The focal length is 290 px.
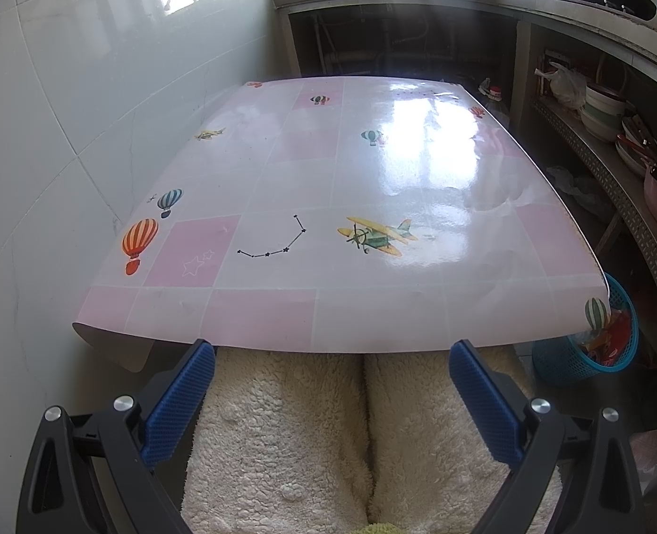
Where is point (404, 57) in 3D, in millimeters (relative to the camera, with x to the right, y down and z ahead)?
(389, -1078, 1180)

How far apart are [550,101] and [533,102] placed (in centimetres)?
8.1

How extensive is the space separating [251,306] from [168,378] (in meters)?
0.151

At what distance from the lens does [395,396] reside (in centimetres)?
20.3

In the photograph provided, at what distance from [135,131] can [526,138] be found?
50.73 inches

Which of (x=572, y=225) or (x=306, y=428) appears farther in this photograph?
(x=572, y=225)

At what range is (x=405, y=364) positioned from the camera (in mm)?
208

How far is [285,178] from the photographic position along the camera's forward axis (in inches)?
13.20

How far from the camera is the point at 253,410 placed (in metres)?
0.192

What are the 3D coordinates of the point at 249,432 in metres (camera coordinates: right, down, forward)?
(-0.058, 0.121, 0.183)

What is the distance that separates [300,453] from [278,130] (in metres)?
0.439

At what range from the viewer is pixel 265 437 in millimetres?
180

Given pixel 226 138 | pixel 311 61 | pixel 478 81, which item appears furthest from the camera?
pixel 311 61

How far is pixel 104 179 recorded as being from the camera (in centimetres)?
34.0

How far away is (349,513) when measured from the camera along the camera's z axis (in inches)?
5.90

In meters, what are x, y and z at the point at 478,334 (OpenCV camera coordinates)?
(0.106, 0.047, 0.182)

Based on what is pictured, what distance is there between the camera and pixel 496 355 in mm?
178

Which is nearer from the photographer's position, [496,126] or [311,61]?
[496,126]

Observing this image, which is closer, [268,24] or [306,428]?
[306,428]

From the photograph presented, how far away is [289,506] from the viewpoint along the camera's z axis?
0.147m

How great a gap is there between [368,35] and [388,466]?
5.505ft

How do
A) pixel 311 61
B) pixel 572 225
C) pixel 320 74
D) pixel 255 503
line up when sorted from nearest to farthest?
pixel 255 503
pixel 572 225
pixel 311 61
pixel 320 74

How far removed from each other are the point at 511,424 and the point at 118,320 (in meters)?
0.315
